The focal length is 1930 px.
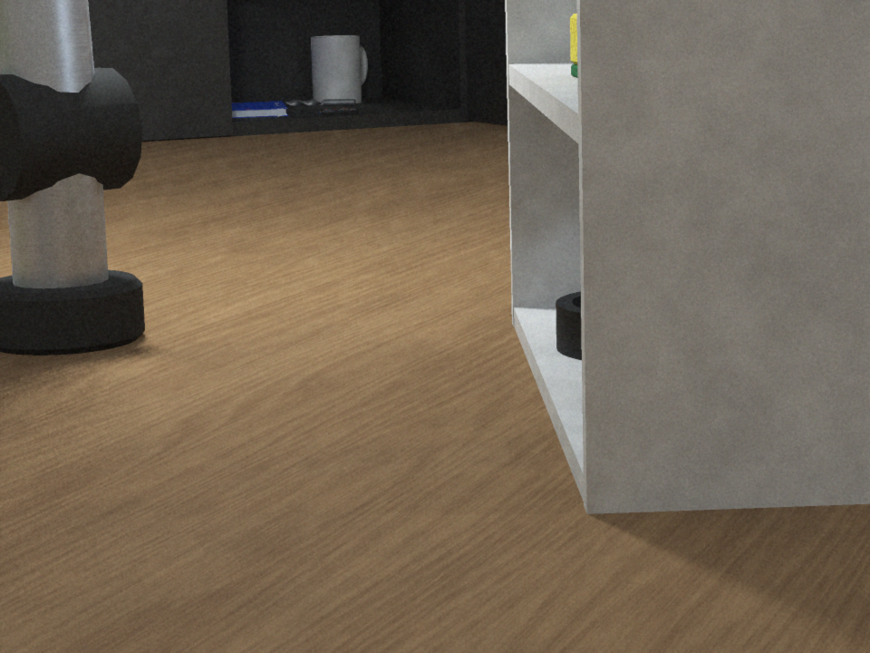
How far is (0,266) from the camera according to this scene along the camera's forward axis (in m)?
1.408

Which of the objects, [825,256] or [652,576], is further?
[825,256]

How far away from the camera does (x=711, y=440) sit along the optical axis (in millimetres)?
731

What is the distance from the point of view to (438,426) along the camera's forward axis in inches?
34.68

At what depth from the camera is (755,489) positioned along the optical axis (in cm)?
73.6

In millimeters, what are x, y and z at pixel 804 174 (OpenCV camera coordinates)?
(136, -56, 714)

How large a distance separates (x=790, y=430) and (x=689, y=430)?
3.9cm

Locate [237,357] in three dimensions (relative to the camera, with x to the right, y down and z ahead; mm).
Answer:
(-107, 17, 1050)

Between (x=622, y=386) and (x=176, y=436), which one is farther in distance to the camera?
(x=176, y=436)

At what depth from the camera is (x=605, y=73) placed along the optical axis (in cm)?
70.5

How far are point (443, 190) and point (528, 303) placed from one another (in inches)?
27.56

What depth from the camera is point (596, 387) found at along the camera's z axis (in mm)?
726

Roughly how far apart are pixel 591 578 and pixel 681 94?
0.181 metres

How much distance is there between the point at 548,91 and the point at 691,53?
0.156m

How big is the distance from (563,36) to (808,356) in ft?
1.334

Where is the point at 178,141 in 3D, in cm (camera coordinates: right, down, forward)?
(-31.7, -22.8, 239.3)

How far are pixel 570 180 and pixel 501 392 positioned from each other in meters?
0.198

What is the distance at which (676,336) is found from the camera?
2.374 feet

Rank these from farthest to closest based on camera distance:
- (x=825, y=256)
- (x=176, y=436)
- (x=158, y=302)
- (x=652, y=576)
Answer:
(x=158, y=302), (x=176, y=436), (x=825, y=256), (x=652, y=576)

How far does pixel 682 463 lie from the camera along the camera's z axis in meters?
0.733

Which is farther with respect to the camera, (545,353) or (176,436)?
(545,353)

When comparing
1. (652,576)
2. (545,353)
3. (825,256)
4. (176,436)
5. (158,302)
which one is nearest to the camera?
(652,576)

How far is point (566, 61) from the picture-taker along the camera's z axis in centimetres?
109.0
